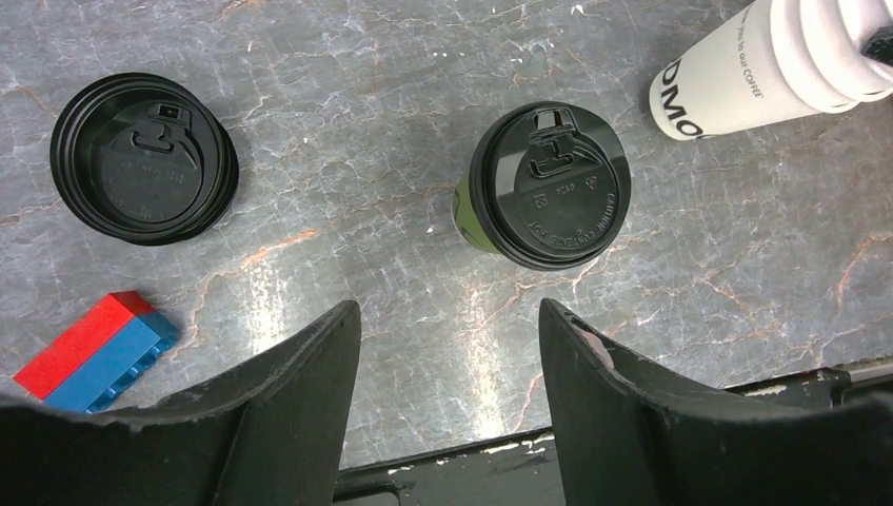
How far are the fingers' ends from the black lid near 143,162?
220 millimeters.
